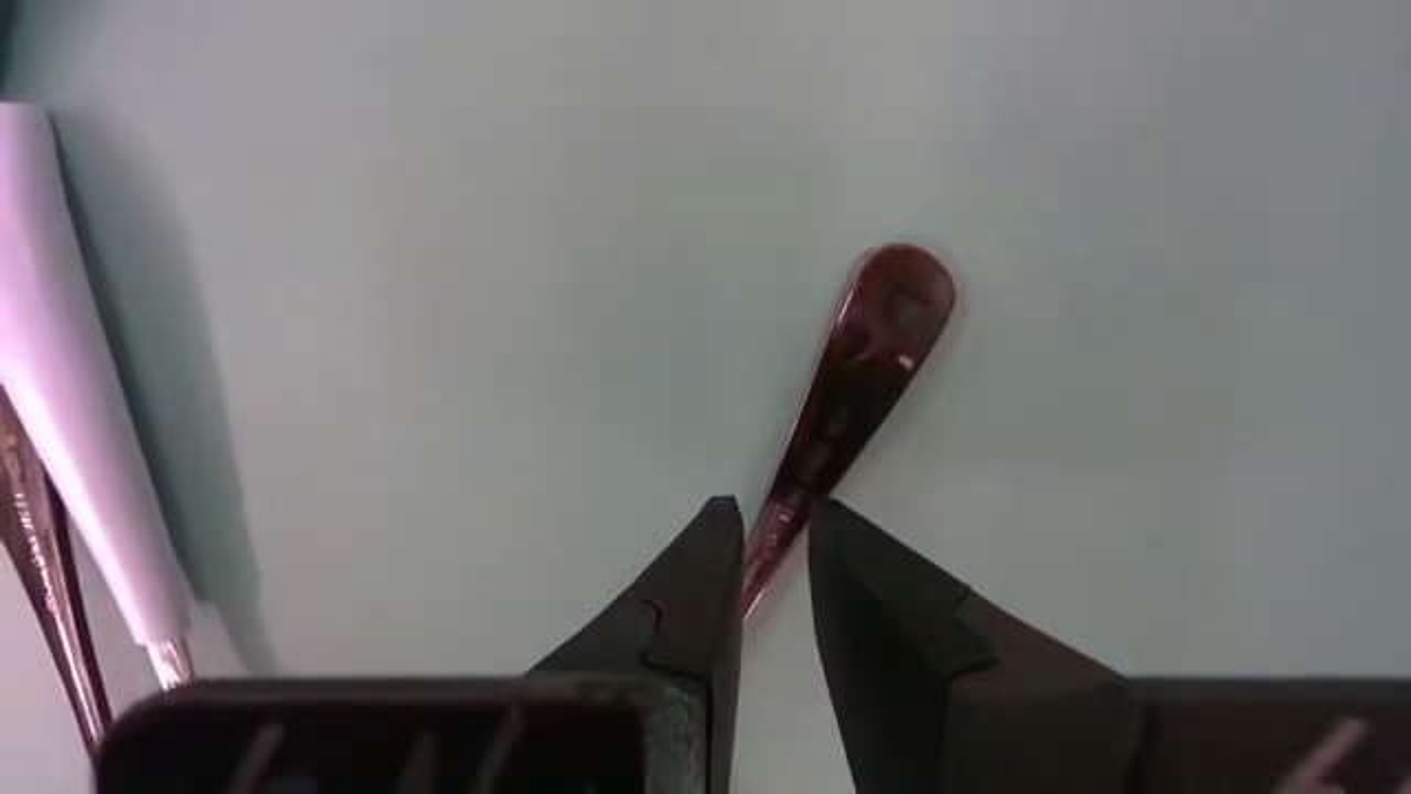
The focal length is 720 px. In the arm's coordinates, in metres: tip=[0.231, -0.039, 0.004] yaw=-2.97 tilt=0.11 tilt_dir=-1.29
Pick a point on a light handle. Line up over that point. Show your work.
Light handle: at (89, 376)
Spot straight below the gripper: (773, 503)
Gap right in the picture ≈ -0.110 m
Gap up in the picture ≈ 0.022 m
Picture right, in the arm's axes = (cos(yaw), sin(yaw)) = (cos(-2.97), sin(-2.97)) = (-0.985, -0.171)
Picture up, in the arm's axes = (-sin(yaw), cos(yaw)) = (0.171, -0.985)
Move = gap right × picture right + gap up × picture up = -0.110 × (-0.985, -0.171) + 0.022 × (0.171, -0.985) = (0.112, -0.003) m
New position = tip + move = (0.231, -0.039) + (0.112, -0.003) = (0.343, -0.042) m
Distance to move = √(0.112² + (-0.003)²) = 0.112 m
Already lined up (within 0.02 m)? 0.112 ≥ 0.02, so no
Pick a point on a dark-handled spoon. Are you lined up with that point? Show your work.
Dark-handled spoon: at (865, 365)
Spot straight below the gripper: (773, 503)
Gap right in the picture ≈ 0.013 m
Gap up in the picture ≈ 0.024 m
Picture right, in the arm's axes = (cos(yaw), sin(yaw)) = (cos(-2.97), sin(-2.97)) = (-0.985, -0.171)
Picture up, in the arm's axes = (-sin(yaw), cos(yaw)) = (0.171, -0.985)
Move = gap right × picture right + gap up × picture up = 0.013 × (-0.985, -0.171) + 0.024 × (0.171, -0.985) = (-0.009, -0.026) m
New position = tip + move = (0.231, -0.039) + (-0.009, -0.026) = (0.222, -0.065) m
Distance to move = √((-0.009)² + (-0.026)²) = 0.028 m
Lined up (within 0.02 m)? 0.028 ≥ 0.02, so no
